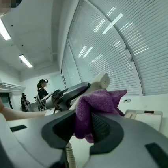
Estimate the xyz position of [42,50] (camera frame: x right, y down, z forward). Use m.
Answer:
(-2.442, -1.954, 2.753)

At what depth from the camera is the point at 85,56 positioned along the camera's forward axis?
37.73 inches

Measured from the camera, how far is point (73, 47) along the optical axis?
128.5cm

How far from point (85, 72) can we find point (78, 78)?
0.464 meters

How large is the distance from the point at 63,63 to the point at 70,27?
6.329 ft

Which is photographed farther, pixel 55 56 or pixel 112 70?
pixel 55 56

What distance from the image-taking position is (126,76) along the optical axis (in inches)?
19.18

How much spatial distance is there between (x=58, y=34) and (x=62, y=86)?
3554 millimetres

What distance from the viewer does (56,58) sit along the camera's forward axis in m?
4.397

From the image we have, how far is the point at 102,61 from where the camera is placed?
69.3cm

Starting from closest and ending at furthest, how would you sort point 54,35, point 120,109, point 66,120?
point 66,120 < point 120,109 < point 54,35

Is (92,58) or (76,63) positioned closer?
(92,58)

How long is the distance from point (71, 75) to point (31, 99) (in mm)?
3897

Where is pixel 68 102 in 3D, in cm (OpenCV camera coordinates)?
(-4.4, 5.5, 16.8)

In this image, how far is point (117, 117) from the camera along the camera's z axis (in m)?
0.075

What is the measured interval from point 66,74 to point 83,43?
207.1cm

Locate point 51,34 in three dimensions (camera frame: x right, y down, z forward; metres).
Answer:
(-1.512, -2.279, 2.043)

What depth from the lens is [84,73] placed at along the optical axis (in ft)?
3.890

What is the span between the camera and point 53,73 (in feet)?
14.257

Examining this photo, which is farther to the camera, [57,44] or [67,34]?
[57,44]

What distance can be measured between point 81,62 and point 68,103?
3.586 feet

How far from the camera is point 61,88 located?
4.539m

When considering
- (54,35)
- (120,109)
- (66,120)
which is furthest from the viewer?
(54,35)
